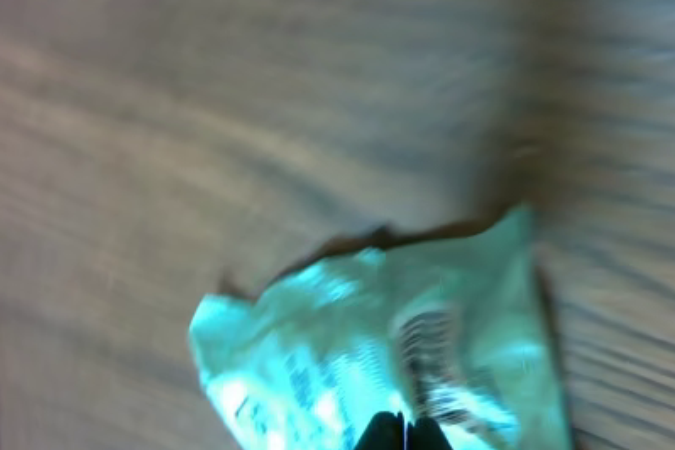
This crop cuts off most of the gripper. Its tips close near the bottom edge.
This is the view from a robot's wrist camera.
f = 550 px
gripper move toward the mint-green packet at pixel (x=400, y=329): 0.2 centimeters left, 0.6 centimeters up, 2.7 centimeters forward.
